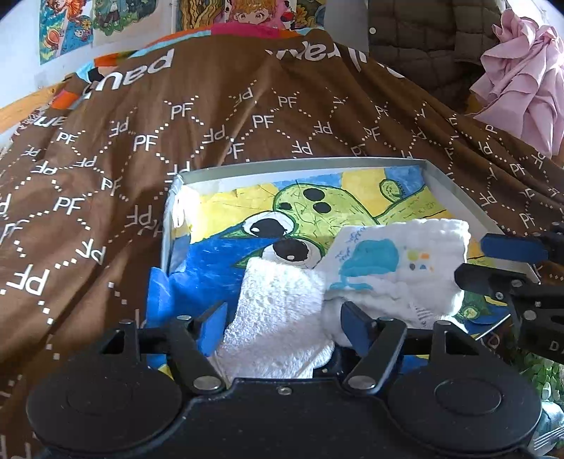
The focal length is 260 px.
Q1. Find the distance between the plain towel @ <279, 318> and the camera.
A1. 13.9 centimetres

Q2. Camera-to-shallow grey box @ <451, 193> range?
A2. 30.9 centimetres

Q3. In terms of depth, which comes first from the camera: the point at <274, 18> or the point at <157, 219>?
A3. the point at <157, 219>

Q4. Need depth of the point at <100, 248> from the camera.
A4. 21.5 centimetres

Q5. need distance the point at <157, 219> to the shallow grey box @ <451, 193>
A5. 37.1 centimetres

